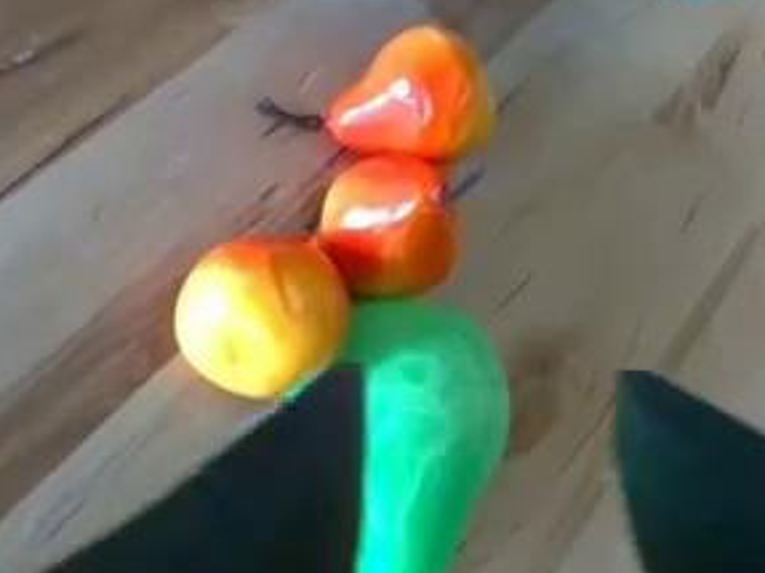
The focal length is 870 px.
Query: As a shutter curtain closes across the frame starting from the right, which is hidden last, the orange fruit seen at [262, 297] or the green toy fruit seen at [422, 355]?
Result: The orange fruit
Query: If I poke the right side of the orange fruit seen at [262, 297], as seen in the image, does it move closer to the green toy fruit seen at [422, 355]?
Result: No
